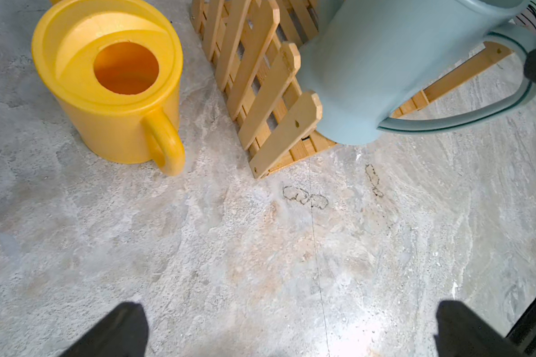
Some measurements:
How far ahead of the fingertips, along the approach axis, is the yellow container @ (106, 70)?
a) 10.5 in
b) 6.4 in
b)
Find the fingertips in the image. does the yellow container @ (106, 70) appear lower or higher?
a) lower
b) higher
b)
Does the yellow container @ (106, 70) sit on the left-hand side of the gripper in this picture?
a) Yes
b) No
a)
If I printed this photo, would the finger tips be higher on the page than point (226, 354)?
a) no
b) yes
b)
